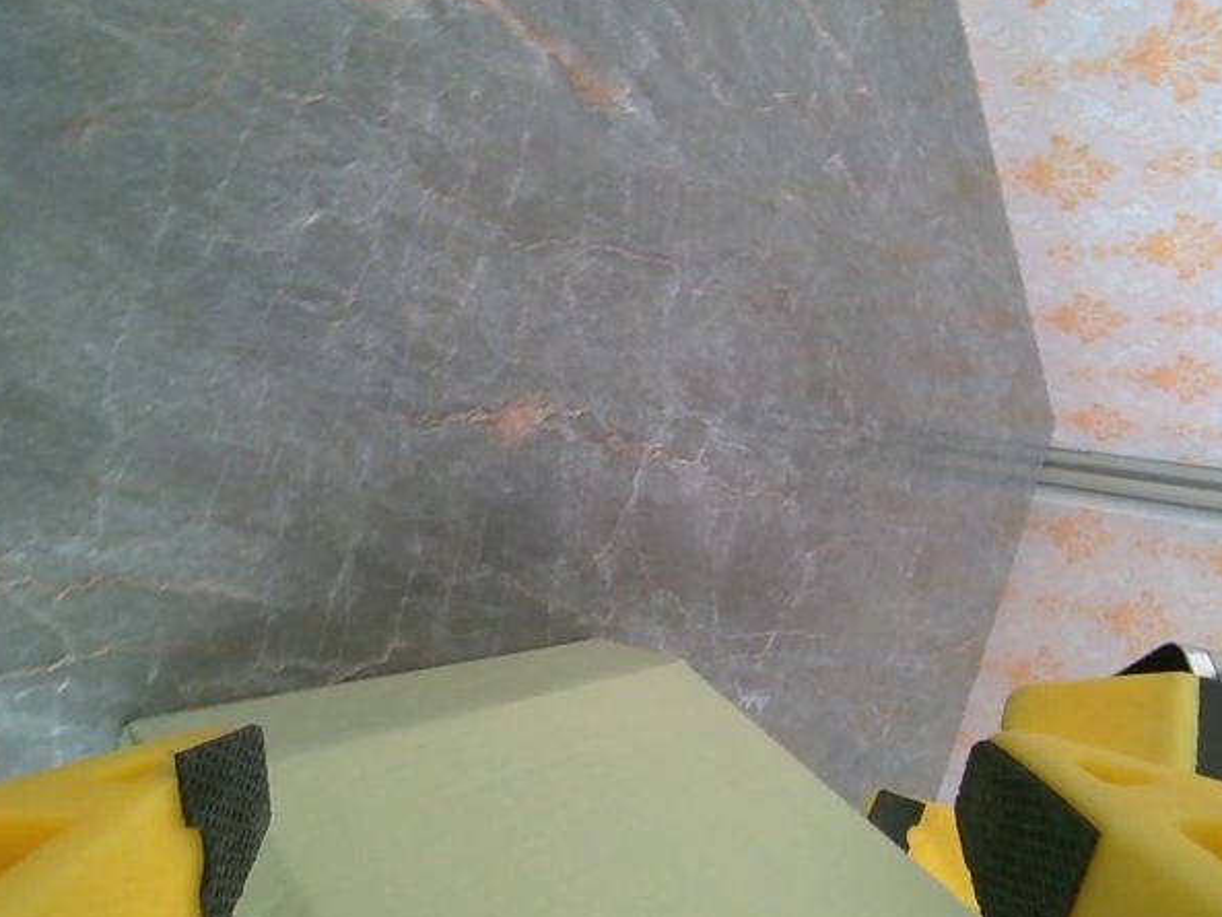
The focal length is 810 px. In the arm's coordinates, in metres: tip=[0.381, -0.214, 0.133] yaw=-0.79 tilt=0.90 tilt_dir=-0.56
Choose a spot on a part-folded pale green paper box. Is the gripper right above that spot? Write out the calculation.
Part-folded pale green paper box: at (563, 802)
Spot straight below the gripper: (171, 545)
Gap right in the image ≈ 0.041 m
Gap up in the image ≈ -0.054 m
Image right, in the arm's axes = (cos(yaw), sin(yaw)) = (cos(-0.79), sin(-0.79)) = (0.704, -0.710)
Image up, in the arm's axes = (-sin(yaw), cos(yaw)) = (0.710, 0.704)
Move = gap right × image right + gap up × image up = 0.041 × (0.704, -0.710) + (-0.054) × (0.710, 0.704) = (-0.009, -0.067) m
Target = tip + move = (0.381, -0.214) + (-0.009, -0.067) = (0.372, -0.281) m
Length of the move = √((-0.009)² + (-0.067)²) = 0.068 m
Lined up (within 0.02 m)? 0.068 ≥ 0.02, so no
